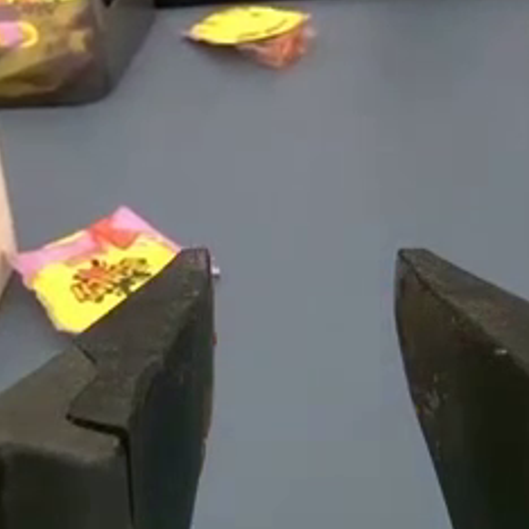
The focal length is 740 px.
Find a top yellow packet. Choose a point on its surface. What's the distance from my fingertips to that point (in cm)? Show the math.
Where the fingertips would meet: pixel (309, 296), depth ≈ 11.0 cm
Top yellow packet: pixel (247, 23), depth ≈ 58.4 cm
Ahead = object depth - fingertip depth = 58.4 - 11.0 = 47.4 cm
Right of the fingertips ≈ -0.5 cm
Down from the fingertips ≈ -13.4 cm
Straight-line distance = sqrt(ahead^2 + right^2 + down^2) = sqrt(47.4^2 + (-0.5)^2 + (-13.4)^2) = 49.3 cm
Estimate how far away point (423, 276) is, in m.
0.093
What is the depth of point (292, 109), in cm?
49.2
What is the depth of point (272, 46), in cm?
55.1
